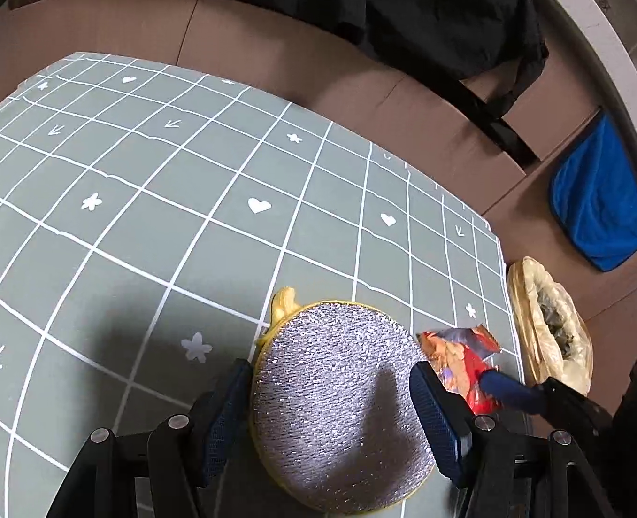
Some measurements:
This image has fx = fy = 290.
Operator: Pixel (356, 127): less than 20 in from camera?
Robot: Yes
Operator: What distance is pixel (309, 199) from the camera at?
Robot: ~8.0 in
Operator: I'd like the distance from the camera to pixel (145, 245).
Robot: ~5.1 in
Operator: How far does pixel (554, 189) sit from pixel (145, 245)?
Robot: ~17.0 in
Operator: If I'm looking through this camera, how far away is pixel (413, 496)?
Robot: ~4.3 in
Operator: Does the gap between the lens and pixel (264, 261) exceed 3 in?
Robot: Yes
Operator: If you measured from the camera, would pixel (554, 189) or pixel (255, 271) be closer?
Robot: Pixel (255, 271)
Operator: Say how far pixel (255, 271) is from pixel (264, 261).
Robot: ~0.3 in
